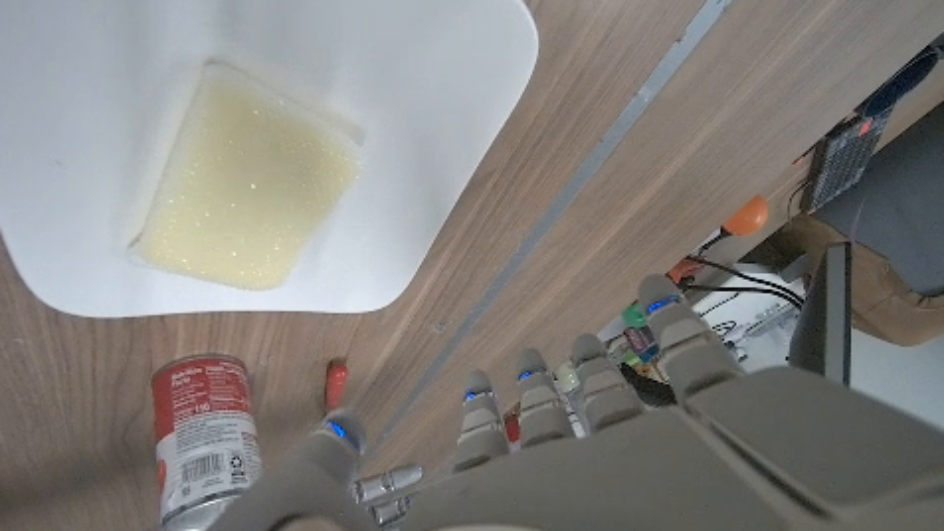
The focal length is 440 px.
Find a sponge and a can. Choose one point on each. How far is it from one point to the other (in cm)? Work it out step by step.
Sponge: at (246, 173), depth ≈ 19.5 cm
Can: at (206, 448), depth ≈ 29.2 cm
Offset across the image ≈ 15.4 cm
Depth offset = 29.2 − 19.5 = 9.7 cm
Total distance = √(offset across the image² + depth offset²) = √(15.4² + 9.7²) = 18.2 cm
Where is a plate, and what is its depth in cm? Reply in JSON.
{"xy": [66, 70], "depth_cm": 15.0}
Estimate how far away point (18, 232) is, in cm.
17.8
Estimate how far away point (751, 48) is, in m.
0.28
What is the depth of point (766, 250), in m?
1.29
